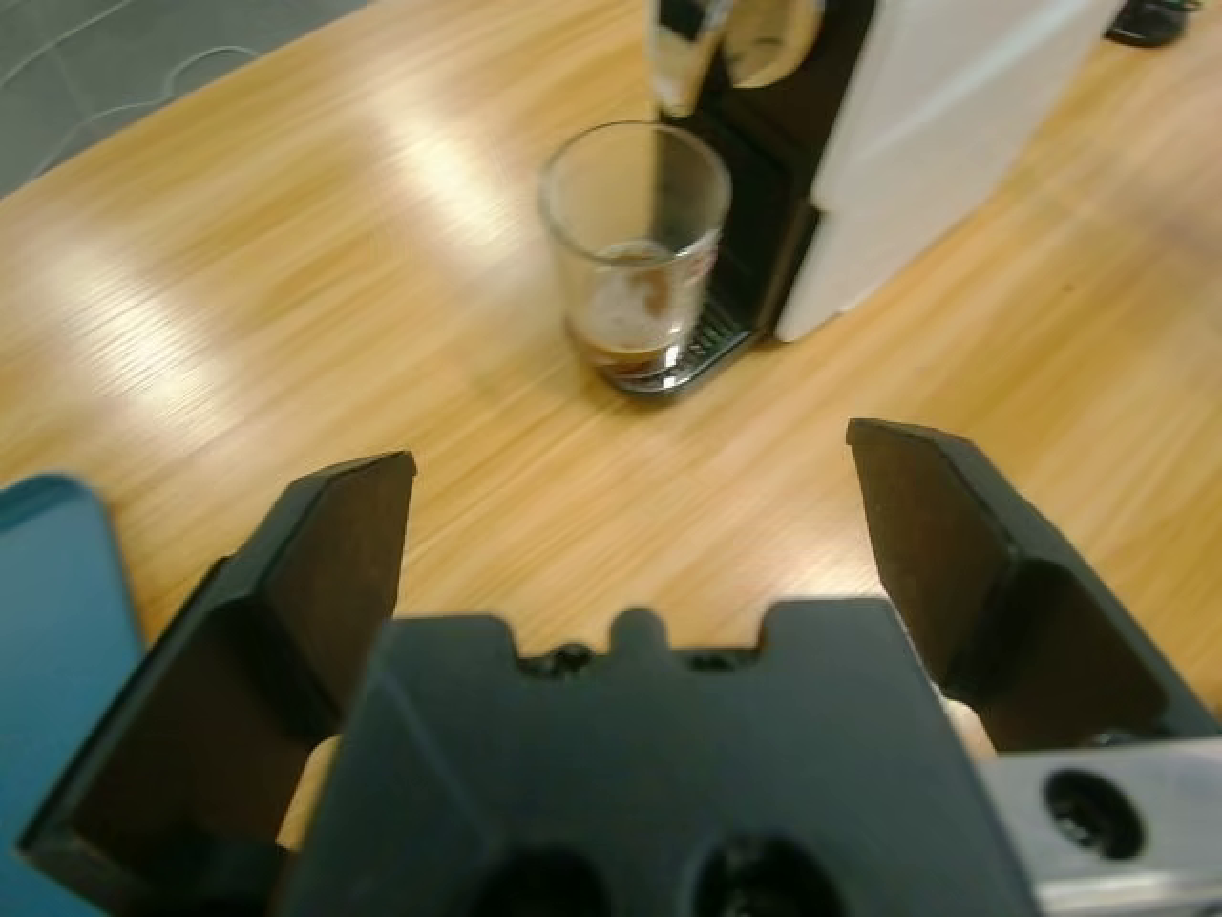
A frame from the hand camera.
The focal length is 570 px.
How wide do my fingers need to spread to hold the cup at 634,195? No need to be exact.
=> 6 centimeters
